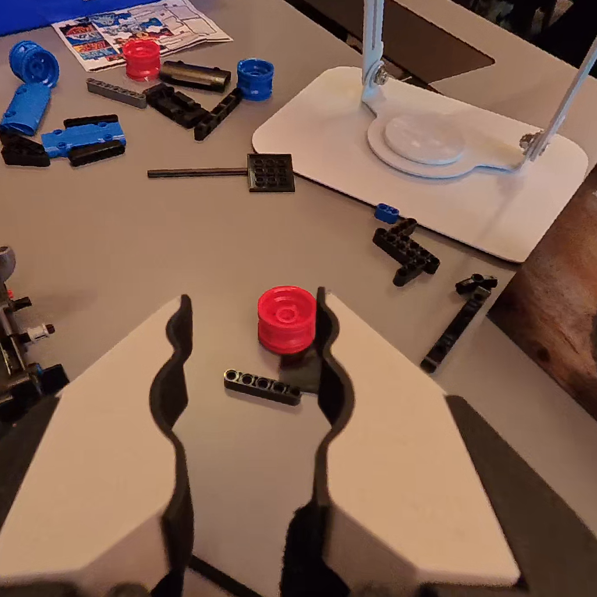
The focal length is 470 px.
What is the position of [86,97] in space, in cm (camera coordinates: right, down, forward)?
(-17.5, -16.1, 38.5)

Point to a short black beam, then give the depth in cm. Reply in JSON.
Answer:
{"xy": [262, 387], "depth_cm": 22.3}

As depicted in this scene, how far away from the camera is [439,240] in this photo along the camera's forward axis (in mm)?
322

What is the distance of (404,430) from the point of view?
85 millimetres

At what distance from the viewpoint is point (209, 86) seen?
0.407 meters

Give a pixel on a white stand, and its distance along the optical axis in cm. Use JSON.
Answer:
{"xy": [421, 160], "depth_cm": 35.9}

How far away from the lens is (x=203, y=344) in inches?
9.64

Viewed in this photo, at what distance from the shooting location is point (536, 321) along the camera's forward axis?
25.5 cm

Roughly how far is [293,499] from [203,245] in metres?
0.163

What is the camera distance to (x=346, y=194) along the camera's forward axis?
33.8 centimetres

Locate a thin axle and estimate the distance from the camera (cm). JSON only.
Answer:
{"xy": [199, 173], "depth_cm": 33.4}

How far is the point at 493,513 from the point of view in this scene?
7.1 centimetres

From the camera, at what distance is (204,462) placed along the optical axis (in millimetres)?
203

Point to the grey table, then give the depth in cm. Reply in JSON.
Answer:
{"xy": [118, 233], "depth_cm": 29.1}

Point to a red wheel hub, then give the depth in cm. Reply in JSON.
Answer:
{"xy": [286, 320], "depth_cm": 24.4}

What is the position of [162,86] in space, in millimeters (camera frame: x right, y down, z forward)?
(-114, -169, 392)
